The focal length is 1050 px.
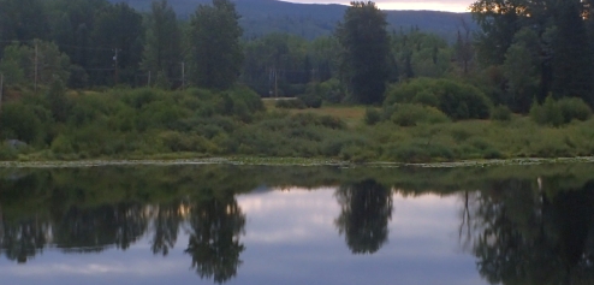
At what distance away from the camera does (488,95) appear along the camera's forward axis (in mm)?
58349

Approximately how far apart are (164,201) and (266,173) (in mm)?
8672

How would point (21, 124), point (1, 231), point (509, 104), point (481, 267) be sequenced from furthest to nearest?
point (509, 104)
point (21, 124)
point (1, 231)
point (481, 267)

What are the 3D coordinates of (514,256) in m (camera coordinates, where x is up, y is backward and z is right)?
(-2.01, -18.34, 3.81)

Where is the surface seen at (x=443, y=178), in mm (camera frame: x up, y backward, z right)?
(-1129, -32699, 4574)

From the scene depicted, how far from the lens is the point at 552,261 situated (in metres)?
17.7

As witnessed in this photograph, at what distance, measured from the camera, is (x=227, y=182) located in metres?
31.5

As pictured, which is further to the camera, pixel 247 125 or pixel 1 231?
pixel 247 125

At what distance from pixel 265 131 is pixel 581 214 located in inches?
894

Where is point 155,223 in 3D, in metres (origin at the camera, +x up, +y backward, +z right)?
(-1.75, -22.72, -3.07)

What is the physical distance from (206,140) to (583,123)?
1740 centimetres

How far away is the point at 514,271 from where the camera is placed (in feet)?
55.9

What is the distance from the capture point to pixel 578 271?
55.4 feet

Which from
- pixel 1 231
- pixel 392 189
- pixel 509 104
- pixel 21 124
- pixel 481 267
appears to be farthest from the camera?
pixel 509 104

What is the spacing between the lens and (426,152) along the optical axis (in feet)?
130

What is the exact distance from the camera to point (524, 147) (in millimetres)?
41468

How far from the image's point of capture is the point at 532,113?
50436 mm

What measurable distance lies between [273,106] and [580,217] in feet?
141

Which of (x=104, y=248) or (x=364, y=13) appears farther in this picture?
(x=364, y=13)

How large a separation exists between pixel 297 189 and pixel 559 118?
22599 millimetres

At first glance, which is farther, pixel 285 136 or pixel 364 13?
pixel 364 13

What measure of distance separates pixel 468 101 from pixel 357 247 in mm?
36863

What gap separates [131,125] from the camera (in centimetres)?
4368
